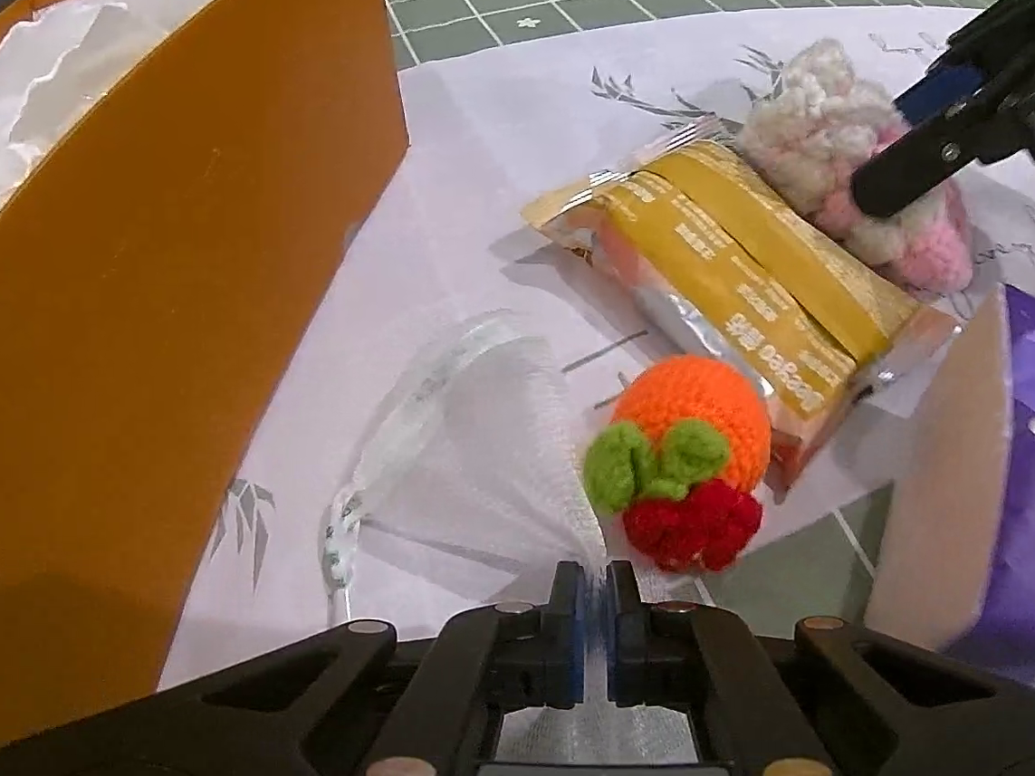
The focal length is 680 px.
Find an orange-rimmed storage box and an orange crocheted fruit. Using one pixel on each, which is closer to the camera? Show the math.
Orange-rimmed storage box: pixel (67, 415), depth ≈ 10.8 cm
Orange crocheted fruit: pixel (686, 387), depth ≈ 16.3 cm
Compare the depths: 10.8 < 16.3
Closer: orange-rimmed storage box
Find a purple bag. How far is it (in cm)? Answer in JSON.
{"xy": [983, 570], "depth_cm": 10.5}
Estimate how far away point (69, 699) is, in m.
0.106
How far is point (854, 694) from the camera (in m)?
0.074
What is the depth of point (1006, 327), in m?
0.135
